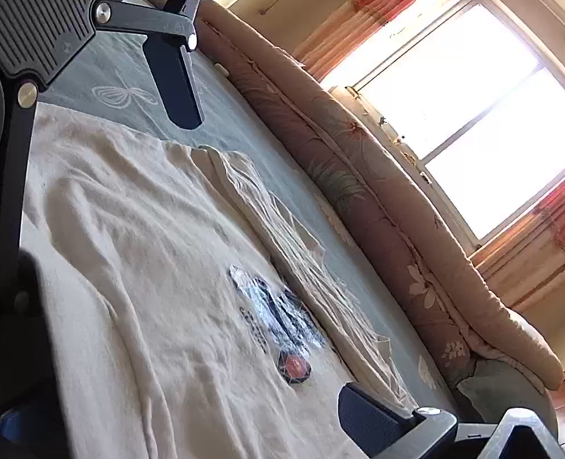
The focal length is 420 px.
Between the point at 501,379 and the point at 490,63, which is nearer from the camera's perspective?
the point at 501,379

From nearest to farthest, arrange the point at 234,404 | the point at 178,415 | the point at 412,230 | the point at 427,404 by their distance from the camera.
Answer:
the point at 178,415, the point at 234,404, the point at 427,404, the point at 412,230

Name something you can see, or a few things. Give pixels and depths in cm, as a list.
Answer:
- sweater (162, 293): 23.1 cm

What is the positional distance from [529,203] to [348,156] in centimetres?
196.7

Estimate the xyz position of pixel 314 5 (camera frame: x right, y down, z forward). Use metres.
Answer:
(0.289, -1.604, 2.735)

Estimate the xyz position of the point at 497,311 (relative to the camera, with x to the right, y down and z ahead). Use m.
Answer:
(0.579, 0.192, 1.002)

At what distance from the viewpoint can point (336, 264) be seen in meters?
0.701

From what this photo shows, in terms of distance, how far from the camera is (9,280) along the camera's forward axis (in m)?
0.102

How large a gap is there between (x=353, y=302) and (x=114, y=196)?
432 mm

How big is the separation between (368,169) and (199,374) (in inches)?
38.85

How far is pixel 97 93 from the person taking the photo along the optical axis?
0.357 m

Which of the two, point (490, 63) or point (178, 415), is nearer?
point (178, 415)

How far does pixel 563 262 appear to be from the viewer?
7.228 feet

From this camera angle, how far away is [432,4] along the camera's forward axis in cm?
260.1

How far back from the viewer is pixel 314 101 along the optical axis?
118.9 cm

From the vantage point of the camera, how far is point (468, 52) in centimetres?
264.6

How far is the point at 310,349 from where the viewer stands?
354 millimetres

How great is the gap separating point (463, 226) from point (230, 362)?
102.98 inches
